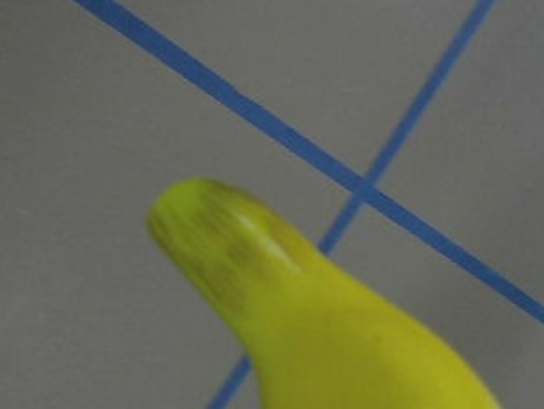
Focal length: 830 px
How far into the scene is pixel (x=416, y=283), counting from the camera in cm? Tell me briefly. About 50.3 cm.
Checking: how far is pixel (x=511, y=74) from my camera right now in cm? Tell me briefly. Estimated at 47.4 cm.
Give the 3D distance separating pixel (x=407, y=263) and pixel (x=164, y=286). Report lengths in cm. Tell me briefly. About 15.0 cm, straight-line.
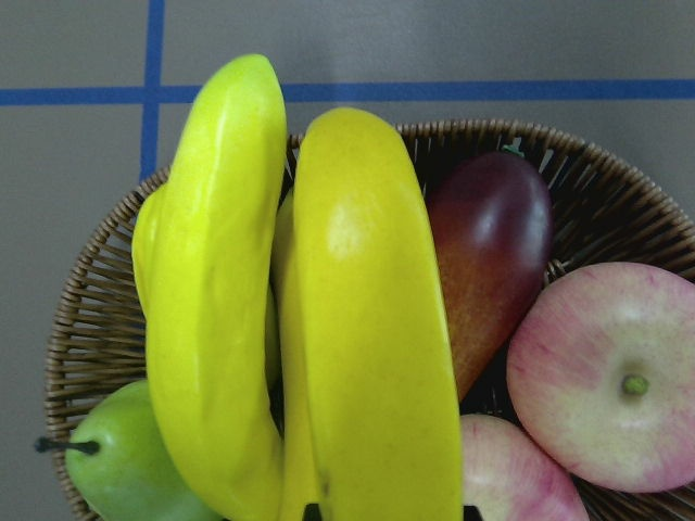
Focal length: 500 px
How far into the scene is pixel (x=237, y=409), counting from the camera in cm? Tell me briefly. About 17.5 cm.
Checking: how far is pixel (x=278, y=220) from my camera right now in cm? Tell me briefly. Estimated at 19.5 cm.
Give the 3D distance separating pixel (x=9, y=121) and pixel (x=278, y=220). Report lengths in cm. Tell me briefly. About 22.0 cm, straight-line.
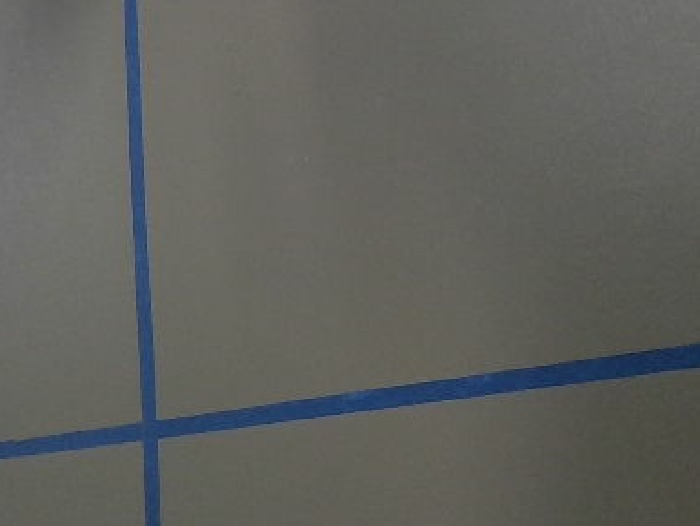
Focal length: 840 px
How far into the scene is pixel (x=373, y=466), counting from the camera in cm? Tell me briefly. About 41.8 cm.
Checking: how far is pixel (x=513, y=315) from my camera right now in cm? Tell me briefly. Estimated at 40.5 cm.
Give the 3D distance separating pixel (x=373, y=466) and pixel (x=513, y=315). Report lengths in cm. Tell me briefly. About 10.1 cm, straight-line.
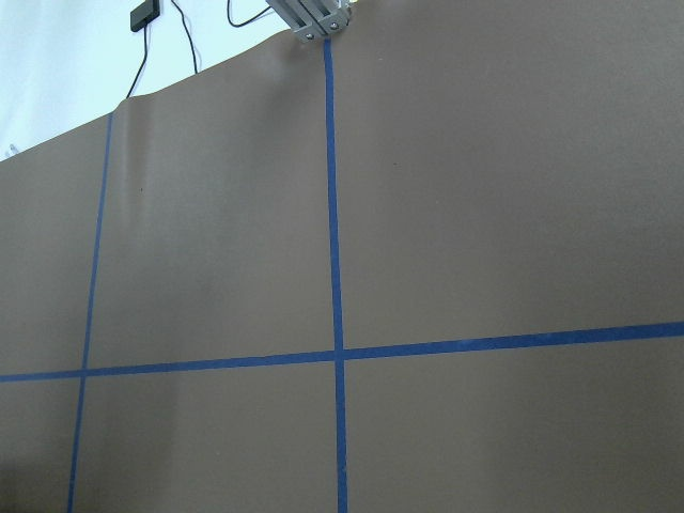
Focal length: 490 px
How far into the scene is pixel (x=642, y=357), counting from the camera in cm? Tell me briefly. About 36.0 cm.
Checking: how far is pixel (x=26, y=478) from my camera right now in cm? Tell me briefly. Estimated at 68.1 cm.
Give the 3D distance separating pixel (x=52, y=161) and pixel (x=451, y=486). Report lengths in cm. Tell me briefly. About 79.5 cm, straight-line.
